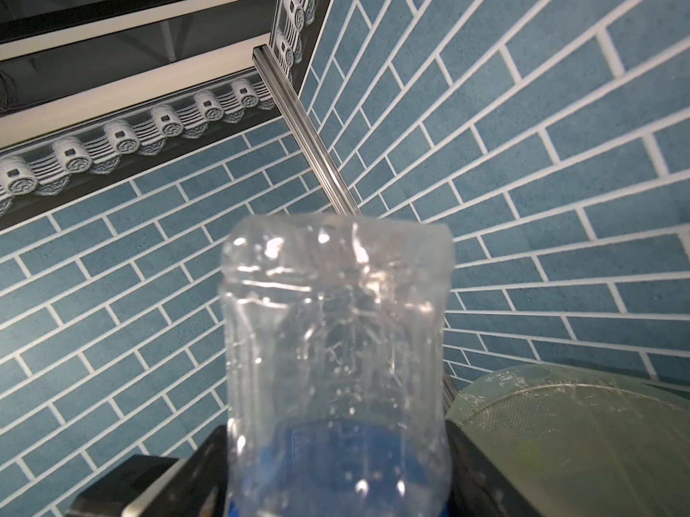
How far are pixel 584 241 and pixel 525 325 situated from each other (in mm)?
157

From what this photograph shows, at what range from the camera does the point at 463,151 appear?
377 millimetres

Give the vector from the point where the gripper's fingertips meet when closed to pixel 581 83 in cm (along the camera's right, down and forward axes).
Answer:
(20.4, -19.2, 17.0)

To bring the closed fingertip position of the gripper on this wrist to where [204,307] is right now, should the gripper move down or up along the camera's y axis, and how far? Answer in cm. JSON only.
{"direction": "down", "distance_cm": 3.1}

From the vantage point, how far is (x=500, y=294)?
0.443 m

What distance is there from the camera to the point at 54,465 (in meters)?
0.401

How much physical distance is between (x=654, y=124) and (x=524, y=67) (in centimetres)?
10.9

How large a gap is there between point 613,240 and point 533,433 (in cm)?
23.9

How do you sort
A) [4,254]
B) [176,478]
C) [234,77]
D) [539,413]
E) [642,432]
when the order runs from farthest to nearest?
[234,77], [4,254], [539,413], [642,432], [176,478]

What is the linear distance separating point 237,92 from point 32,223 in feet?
1.362

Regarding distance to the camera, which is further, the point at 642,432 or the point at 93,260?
the point at 93,260

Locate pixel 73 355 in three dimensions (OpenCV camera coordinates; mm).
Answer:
(-428, 143, 430)

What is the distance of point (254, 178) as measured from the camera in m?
0.586

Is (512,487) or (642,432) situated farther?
(642,432)

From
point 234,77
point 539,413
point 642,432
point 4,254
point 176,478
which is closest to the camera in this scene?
point 176,478

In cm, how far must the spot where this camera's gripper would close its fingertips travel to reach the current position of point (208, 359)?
49.0

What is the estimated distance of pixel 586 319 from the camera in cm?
35.7

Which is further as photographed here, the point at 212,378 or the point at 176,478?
the point at 212,378

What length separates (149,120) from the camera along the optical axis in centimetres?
52.4

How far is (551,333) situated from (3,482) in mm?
794

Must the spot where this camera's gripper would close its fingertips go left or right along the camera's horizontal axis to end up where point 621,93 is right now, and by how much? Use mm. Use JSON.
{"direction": "right", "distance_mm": 222}

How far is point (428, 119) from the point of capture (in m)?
0.395

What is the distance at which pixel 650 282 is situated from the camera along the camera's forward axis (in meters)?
0.291

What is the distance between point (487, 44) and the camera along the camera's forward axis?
302 mm

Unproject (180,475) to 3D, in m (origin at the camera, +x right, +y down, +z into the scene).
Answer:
(-0.040, 0.050, 0.067)

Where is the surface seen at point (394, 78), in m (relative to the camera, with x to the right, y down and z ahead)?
(0.065, -0.226, 0.406)

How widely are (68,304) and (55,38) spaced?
1.725 metres
